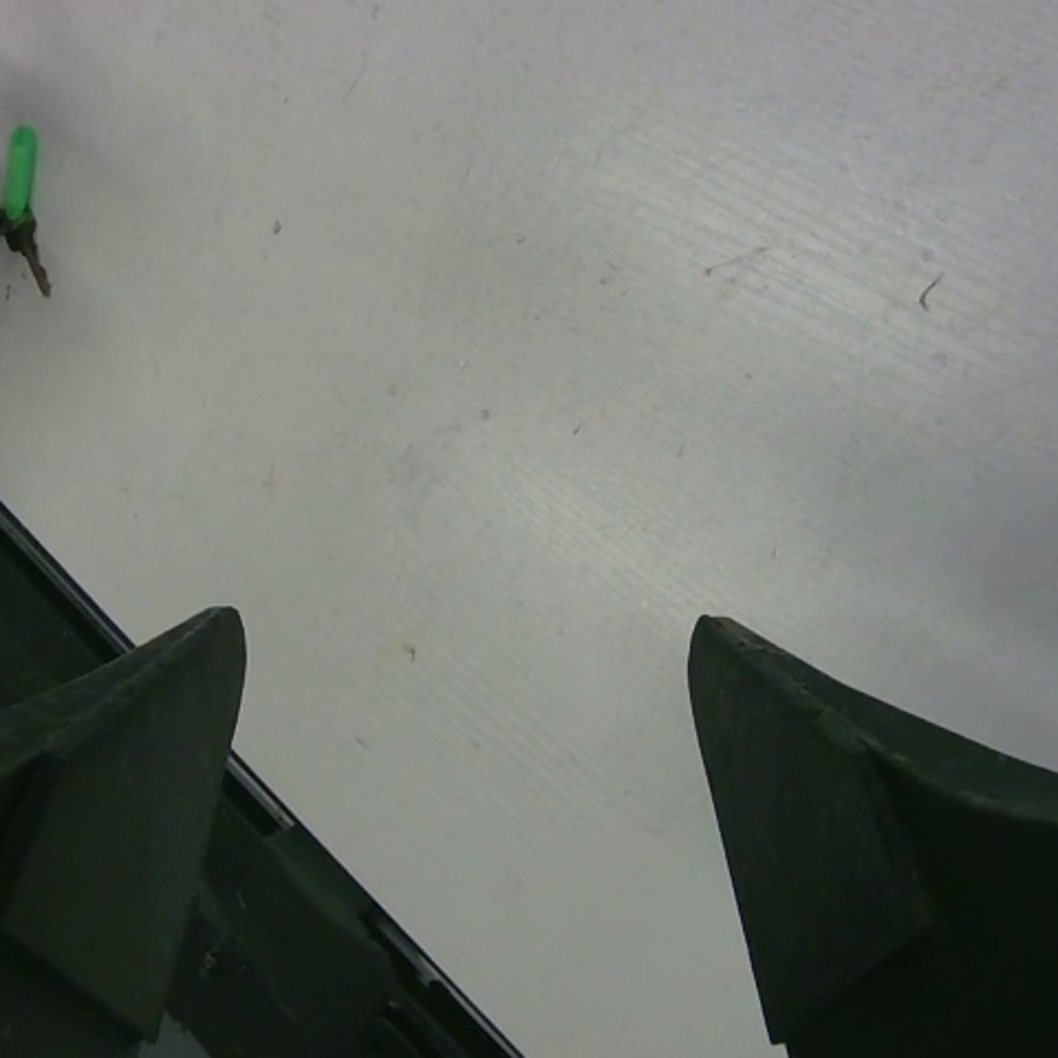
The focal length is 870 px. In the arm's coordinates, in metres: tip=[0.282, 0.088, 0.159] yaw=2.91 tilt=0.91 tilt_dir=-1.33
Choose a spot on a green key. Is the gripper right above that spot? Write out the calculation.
Green key: pixel (20, 173)
Going straight down, the gripper lands at: (715, 549)
Error right in the image: about -0.370 m
Error up in the image: about 0.178 m
Image right, in the arm's axes = (cos(yaw), sin(yaw)) = (cos(2.91), sin(2.91)) = (-0.973, 0.230)
Image up, in the arm's axes = (-sin(yaw), cos(yaw)) = (-0.230, -0.973)
Move = error right * image right + error up * image up = -0.370 * (-0.973, 0.230) + 0.178 * (-0.230, -0.973) = (0.319, -0.258) m
Target = tip + move = (0.282, 0.088) + (0.319, -0.258) = (0.601, -0.170) m
Distance to move = sqrt(0.319^2 + (-0.258)^2) = 0.410 m
Lined up (within 0.02 m)? 0.410 >= 0.02, so no
